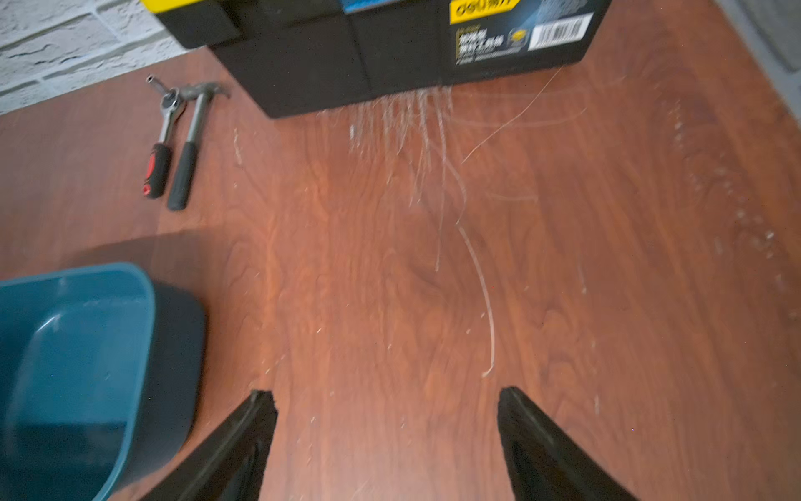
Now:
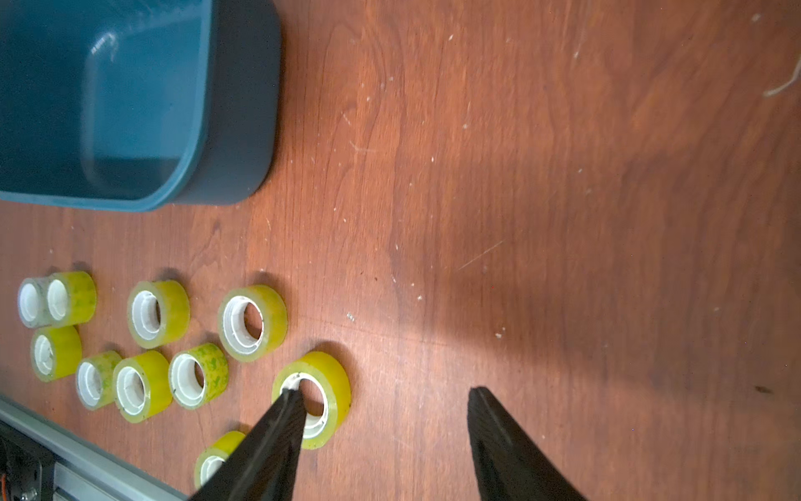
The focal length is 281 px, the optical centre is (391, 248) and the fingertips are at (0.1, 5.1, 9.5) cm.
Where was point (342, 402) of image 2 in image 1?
out of view
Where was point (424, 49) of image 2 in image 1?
[303, 337]
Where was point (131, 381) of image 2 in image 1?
out of view
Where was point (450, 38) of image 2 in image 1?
[318, 331]
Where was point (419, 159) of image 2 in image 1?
[304, 419]
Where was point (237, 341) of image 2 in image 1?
out of view
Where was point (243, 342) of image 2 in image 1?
out of view
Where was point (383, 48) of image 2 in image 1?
[277, 335]
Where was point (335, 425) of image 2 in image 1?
out of view
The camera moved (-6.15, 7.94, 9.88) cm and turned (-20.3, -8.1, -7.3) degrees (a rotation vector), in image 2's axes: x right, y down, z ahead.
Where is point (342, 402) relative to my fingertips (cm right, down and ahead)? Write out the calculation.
In image 1: out of view, so can't triangulate
Estimated depth ≈ 16.7 cm
Right of the camera ≈ -2.9 cm
Down from the camera ≈ 8.5 cm
From the fingertips = (right, down, depth) − fingertips = (-2.9, 8.5, 16.7) − (0.1, 5.1, 9.5) = (-3.0, 3.4, 7.2) cm
Is that point where the fingertips would close? no
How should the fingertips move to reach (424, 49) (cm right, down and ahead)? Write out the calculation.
In image 1: (303, 337)
Lens distortion: small, but non-square pixels can throw off triangulation
Estimated depth ≈ 15.9 cm
Right of the camera ≈ 1.9 cm
Down from the camera ≈ -10.5 cm
From the fingertips = (right, down, depth) − fingertips = (1.9, -10.5, 15.9) − (0.1, 5.1, 9.5) = (1.8, -15.6, 6.4) cm
Is that point where the fingertips would close? no
